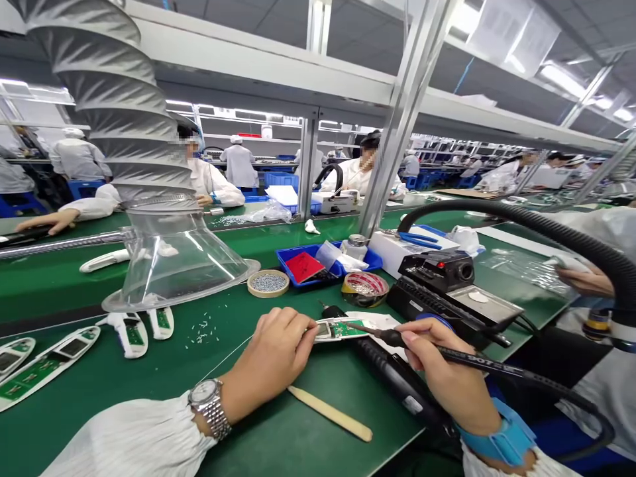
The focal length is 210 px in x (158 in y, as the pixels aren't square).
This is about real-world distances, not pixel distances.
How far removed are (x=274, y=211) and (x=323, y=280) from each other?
0.532 metres

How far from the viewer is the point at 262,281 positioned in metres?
0.431

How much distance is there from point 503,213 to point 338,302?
0.337 meters

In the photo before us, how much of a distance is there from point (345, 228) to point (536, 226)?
72.4 centimetres

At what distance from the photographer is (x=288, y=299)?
40.5 cm

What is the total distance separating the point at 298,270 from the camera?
429 millimetres

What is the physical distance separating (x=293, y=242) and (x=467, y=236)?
22.81 inches

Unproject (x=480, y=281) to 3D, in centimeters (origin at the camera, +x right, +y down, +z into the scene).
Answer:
(42.2, 14.8, 57.1)

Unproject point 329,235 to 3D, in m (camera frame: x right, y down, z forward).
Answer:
(0.055, -0.020, 1.049)

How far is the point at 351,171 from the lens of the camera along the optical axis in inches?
53.70

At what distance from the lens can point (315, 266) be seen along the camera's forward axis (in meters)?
0.428

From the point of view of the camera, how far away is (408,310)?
14.62 inches

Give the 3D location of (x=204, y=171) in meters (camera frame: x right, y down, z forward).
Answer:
(-0.554, -0.436, 0.973)

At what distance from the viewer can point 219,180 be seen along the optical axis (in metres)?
1.003

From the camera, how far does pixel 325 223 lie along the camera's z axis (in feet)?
3.173

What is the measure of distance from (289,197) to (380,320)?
81.2cm

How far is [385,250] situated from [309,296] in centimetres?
23.3

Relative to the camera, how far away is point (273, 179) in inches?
132.83
